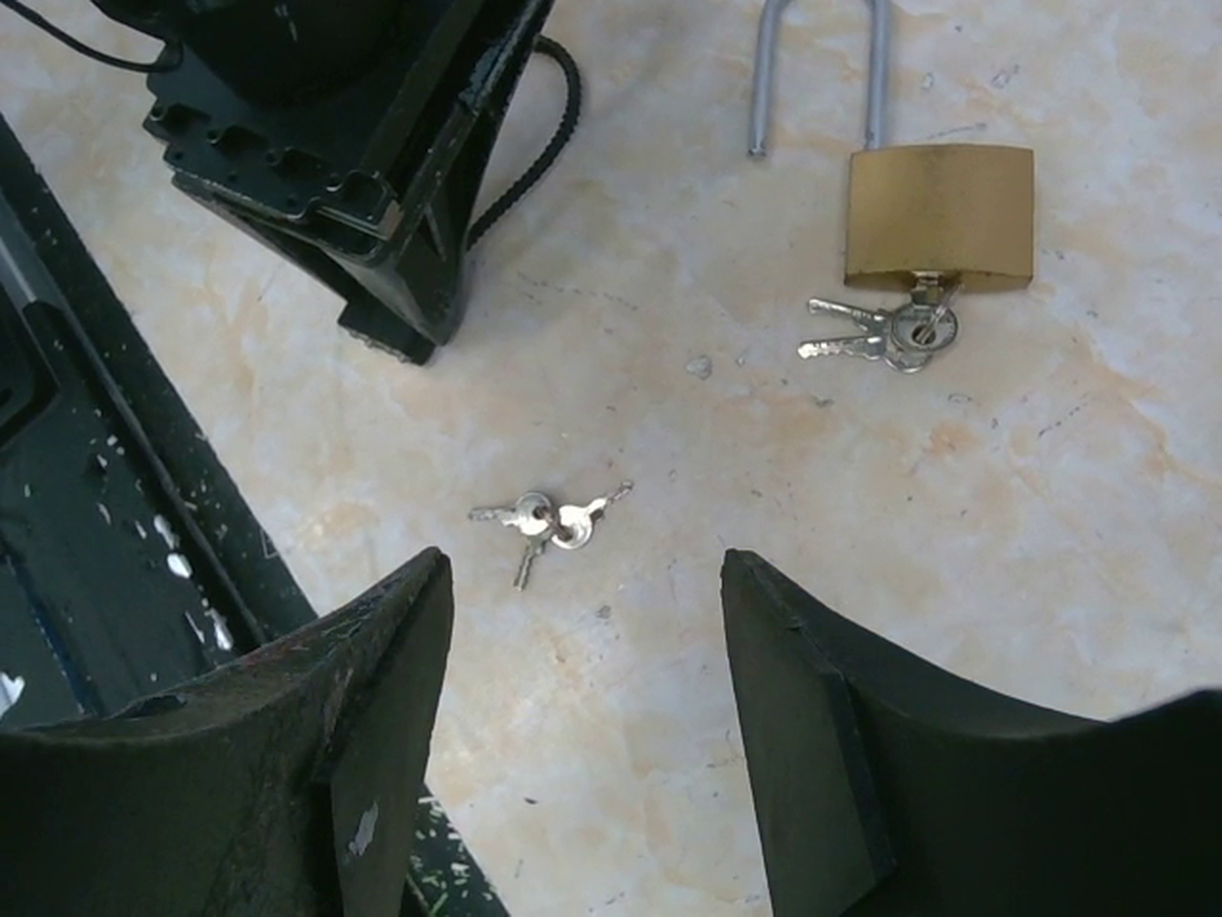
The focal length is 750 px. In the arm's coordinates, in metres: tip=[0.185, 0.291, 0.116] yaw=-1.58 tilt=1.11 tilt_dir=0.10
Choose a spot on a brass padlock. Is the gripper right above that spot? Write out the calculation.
Brass padlock: at (940, 214)
Where the gripper would land: (660, 594)
Error right in the picture ≈ 0.093 m
Error up in the picture ≈ 0.117 m
Picture right, in the arm's axes = (cos(yaw), sin(yaw)) = (cos(-1.58), sin(-1.58)) = (-0.009, -1.000)
Picture up, in the arm's axes = (-sin(yaw), cos(yaw)) = (1.000, -0.009)
Move = error right × picture right + error up × picture up = 0.093 × (-0.009, -1.000) + 0.117 × (1.000, -0.009) = (0.116, -0.094) m
Target = tip + move = (0.185, 0.291) + (0.116, -0.094) = (0.301, 0.197) m
Distance to move = √(0.116² + (-0.094)²) = 0.149 m
Lined up (within 0.02 m)? 0.149 ≥ 0.02, so no
